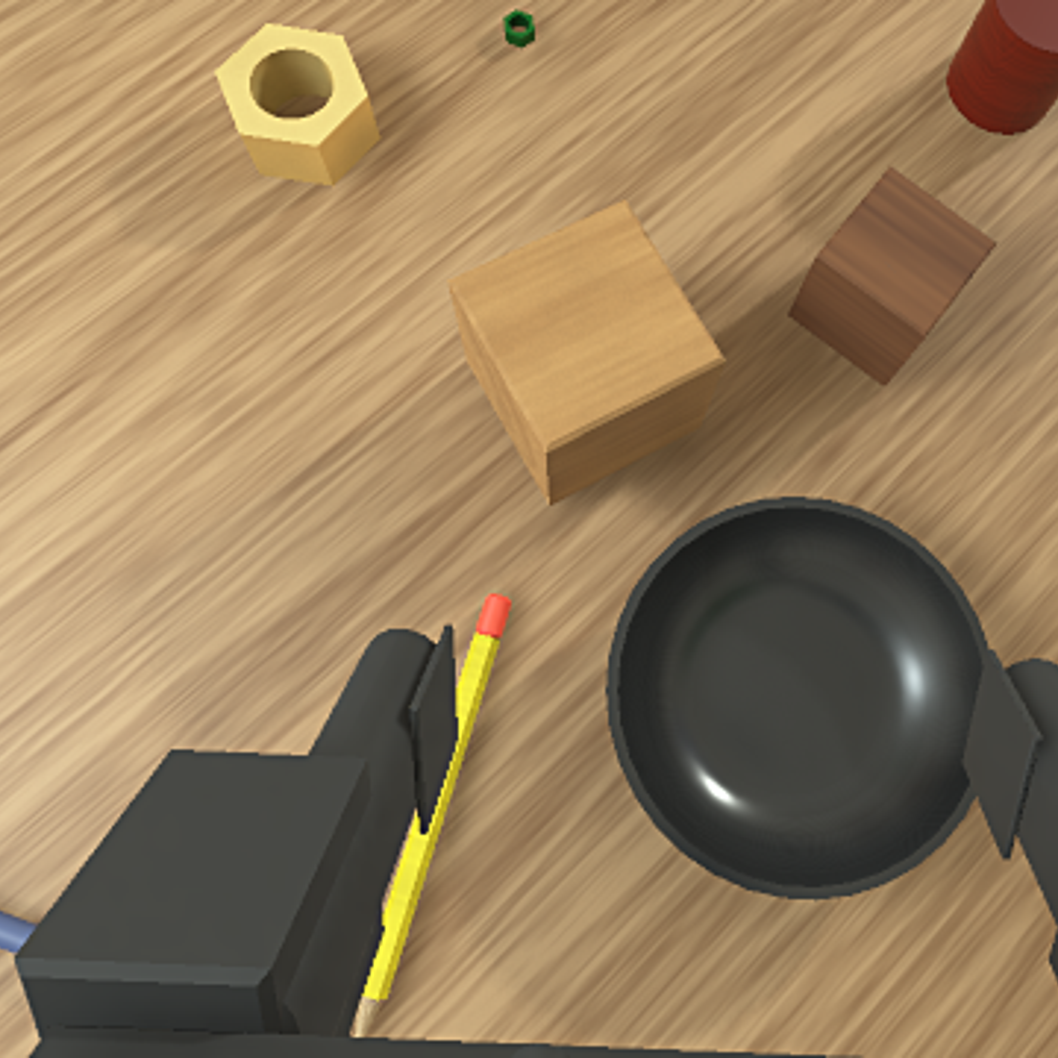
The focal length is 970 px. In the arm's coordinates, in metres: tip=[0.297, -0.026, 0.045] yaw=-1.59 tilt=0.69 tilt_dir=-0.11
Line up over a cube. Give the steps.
Cube: at (586, 351)
Going straight down, the gripper lands at: (649, 729)
Error right in the image ≈ -0.024 m
Error up in the image ≈ 0.091 m
Image right, in the arm's axes = (cos(yaw), sin(yaw)) = (cos(-1.59), sin(-1.59)) = (-0.019, -1.000)
Image up, in the arm's axes = (-sin(yaw), cos(yaw)) = (1.000, -0.019)
Move = error right × image right + error up × image up = -0.024 × (-0.019, -1.000) + 0.091 × (1.000, -0.019) = (0.091, 0.022) m
Target = tip + move = (0.297, -0.026) + (0.091, 0.022) = (0.388, -0.004) m
Distance to move = √(0.091² + 0.022²) = 0.094 m
Lined up before moving (within 0.02 m)? 0.094 ≥ 0.02, so no
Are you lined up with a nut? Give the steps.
Nut: at (286, 77)
Going straight down, the gripper lands at: (649, 729)
Error right in the image ≈ -0.123 m
Error up in the image ≈ 0.192 m
Image right, in the arm's axes = (cos(yaw), sin(yaw)) = (cos(-1.59), sin(-1.59)) = (-0.019, -1.000)
Image up, in the arm's axes = (-sin(yaw), cos(yaw)) = (1.000, -0.019)
Move = error right × image right + error up × image up = -0.123 × (-0.019, -1.000) + 0.192 × (1.000, -0.019) = (0.194, 0.119) m
Target = tip + move = (0.297, -0.026) + (0.194, 0.119) = (0.491, 0.093) m
Distance to move = √(0.194² + 0.119²) = 0.228 m
Lined up (within 0.02 m)? 0.228 ≥ 0.02, so no
